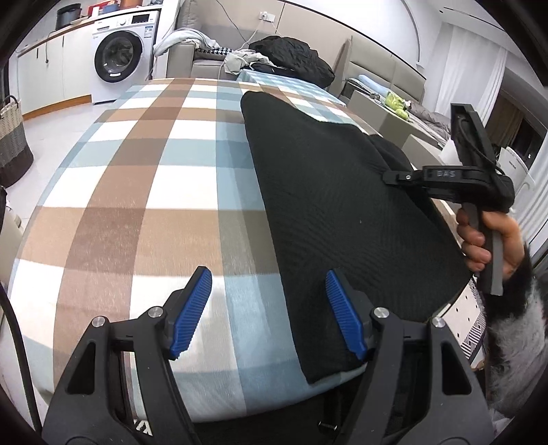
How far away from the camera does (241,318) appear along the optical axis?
13.3 cm

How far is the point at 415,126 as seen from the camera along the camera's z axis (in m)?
0.82

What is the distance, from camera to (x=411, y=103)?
2.18 meters

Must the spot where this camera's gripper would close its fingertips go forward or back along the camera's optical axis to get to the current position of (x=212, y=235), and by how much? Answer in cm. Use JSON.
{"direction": "forward", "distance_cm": 4.4}

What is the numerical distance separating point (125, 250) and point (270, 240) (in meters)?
0.13

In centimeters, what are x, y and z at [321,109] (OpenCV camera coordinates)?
(15.4, -31.8, 55.7)

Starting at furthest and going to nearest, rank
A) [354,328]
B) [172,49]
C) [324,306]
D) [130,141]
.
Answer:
1. [172,49]
2. [130,141]
3. [324,306]
4. [354,328]

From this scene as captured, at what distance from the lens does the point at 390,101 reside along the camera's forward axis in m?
0.89

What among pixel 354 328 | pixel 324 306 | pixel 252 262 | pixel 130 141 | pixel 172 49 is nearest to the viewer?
pixel 354 328

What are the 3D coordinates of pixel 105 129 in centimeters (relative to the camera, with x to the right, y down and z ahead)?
(-26.6, -14.0, 24.3)

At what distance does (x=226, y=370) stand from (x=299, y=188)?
154 mm

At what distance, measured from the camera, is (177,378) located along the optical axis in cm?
9.0

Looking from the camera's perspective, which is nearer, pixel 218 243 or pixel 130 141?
pixel 218 243

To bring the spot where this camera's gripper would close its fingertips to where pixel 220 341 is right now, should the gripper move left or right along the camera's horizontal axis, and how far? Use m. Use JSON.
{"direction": "left", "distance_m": 0.032}

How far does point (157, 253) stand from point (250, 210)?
9.8 cm

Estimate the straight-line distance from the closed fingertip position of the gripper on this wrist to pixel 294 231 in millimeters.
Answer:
38

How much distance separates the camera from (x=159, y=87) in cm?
41.9

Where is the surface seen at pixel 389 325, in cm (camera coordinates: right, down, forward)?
(4.5, 4.1, 6.1)

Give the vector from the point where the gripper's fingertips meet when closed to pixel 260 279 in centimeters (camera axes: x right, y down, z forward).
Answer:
(-0.6, 1.5, 2.9)

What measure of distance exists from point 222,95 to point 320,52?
8.760 feet

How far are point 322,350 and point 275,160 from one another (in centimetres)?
17.0

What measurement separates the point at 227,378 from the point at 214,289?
0.214ft

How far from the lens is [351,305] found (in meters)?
0.08

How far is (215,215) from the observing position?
7.53 inches

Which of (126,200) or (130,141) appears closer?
(126,200)

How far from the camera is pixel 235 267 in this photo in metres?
0.16

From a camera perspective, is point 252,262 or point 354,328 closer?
point 354,328
